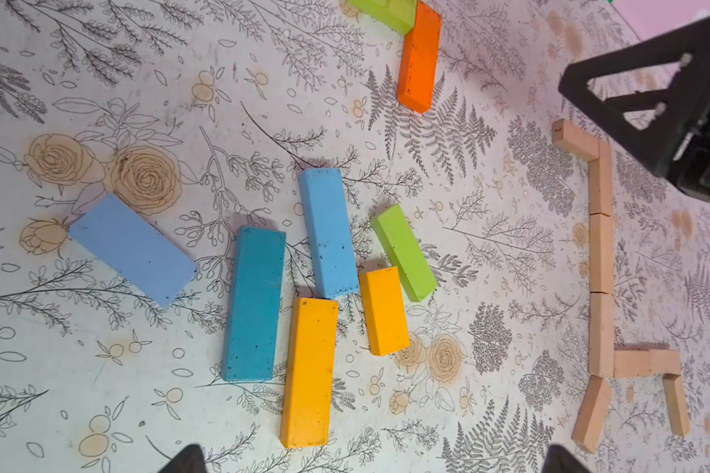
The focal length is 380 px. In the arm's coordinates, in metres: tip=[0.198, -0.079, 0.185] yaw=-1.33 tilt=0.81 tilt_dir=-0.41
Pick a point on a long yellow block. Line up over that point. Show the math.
Long yellow block: at (306, 418)
Going straight down, the gripper lands at: (232, 368)
Gap right in the picture ~ 0.047 m
Gap up in the picture ~ -0.033 m
Picture right, in the arm's axes = (cos(yaw), sin(yaw)) = (cos(-1.33), sin(-1.33)) = (0.238, -0.971)
Picture up, in the arm's axes = (-sin(yaw), cos(yaw)) = (0.971, 0.238)
Move = gap right * picture right + gap up * picture up = 0.047 * (0.238, -0.971) + (-0.033) * (0.971, 0.238) = (-0.021, -0.053) m
Target = tip + move = (0.198, -0.079) + (-0.021, -0.053) = (0.177, -0.132) m
Length of the move = sqrt((-0.021)**2 + (-0.053)**2) = 0.057 m
Lined up already (within 0.02 m)? 0.057 >= 0.02, so no
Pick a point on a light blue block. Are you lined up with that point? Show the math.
Light blue block: at (321, 181)
Going straight down, the gripper lands at: (232, 368)
Gap right in the picture ~ 0.053 m
Gap up in the picture ~ 0.116 m
Picture right, in the arm's axes = (cos(yaw), sin(yaw)) = (cos(-1.33), sin(-1.33)) = (0.238, -0.971)
Picture up, in the arm's axes = (-sin(yaw), cos(yaw)) = (0.971, 0.238)
Move = gap right * picture right + gap up * picture up = 0.053 * (0.238, -0.971) + 0.116 * (0.971, 0.238) = (0.125, -0.024) m
Target = tip + move = (0.198, -0.079) + (0.125, -0.024) = (0.323, -0.103) m
Length of the move = sqrt(0.125**2 + (-0.024)**2) = 0.127 m
Lined up (within 0.02 m)? 0.127 >= 0.02, so no
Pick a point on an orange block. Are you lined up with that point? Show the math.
Orange block: at (420, 43)
Going straight down, the gripper lands at: (232, 368)
Gap right in the picture ~ 0.140 m
Gap up in the picture ~ 0.244 m
Picture right, in the arm's axes = (cos(yaw), sin(yaw)) = (cos(-1.33), sin(-1.33)) = (0.238, -0.971)
Picture up, in the arm's axes = (-sin(yaw), cos(yaw)) = (0.971, 0.238)
Move = gap right * picture right + gap up * picture up = 0.140 * (0.238, -0.971) + 0.244 * (0.971, 0.238) = (0.270, -0.078) m
Target = tip + move = (0.198, -0.079) + (0.270, -0.078) = (0.468, -0.157) m
Length of the move = sqrt(0.270**2 + (-0.078)**2) = 0.281 m
Lined up (within 0.02 m)? 0.281 >= 0.02, so no
